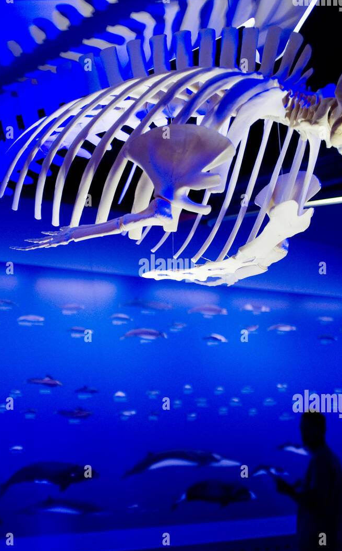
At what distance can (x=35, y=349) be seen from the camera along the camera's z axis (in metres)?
5.35

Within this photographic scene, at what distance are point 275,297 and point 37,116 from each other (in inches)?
142

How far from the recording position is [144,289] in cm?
590

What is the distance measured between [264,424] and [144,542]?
1.63 meters

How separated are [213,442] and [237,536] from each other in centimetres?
91

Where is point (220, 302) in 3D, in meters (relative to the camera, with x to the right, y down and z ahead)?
(0.49, 0.27, 6.23)

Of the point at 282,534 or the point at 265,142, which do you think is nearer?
the point at 265,142

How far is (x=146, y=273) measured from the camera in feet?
10.7

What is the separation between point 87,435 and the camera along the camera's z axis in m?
5.48

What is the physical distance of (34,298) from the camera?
17.7 feet

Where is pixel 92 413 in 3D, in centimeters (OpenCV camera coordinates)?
(-71, 124, 553)

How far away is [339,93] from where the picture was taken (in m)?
2.56

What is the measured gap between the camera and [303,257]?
643cm

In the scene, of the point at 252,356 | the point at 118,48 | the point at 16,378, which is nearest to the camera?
the point at 118,48

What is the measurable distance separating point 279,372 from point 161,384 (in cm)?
129

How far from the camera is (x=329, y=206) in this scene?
631 cm

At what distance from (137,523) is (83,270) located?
2.34 m

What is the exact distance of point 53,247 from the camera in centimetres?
565

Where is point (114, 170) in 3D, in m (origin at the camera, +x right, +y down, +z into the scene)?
(-0.22, -0.41, 2.46)

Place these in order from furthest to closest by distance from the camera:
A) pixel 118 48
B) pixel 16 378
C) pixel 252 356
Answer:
pixel 252 356, pixel 16 378, pixel 118 48

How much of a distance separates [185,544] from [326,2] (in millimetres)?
4593

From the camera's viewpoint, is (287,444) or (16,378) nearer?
(16,378)

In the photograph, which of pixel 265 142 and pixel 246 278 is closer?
pixel 265 142
